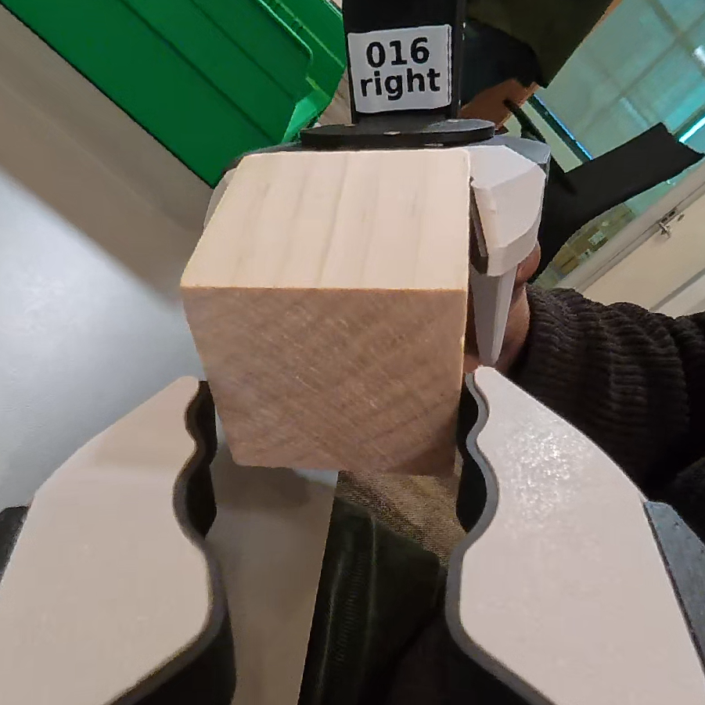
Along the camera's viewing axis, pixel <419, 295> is 4 inches out.
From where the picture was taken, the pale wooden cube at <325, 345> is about 5 inches away.
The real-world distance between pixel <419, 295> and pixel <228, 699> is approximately 3 inches.
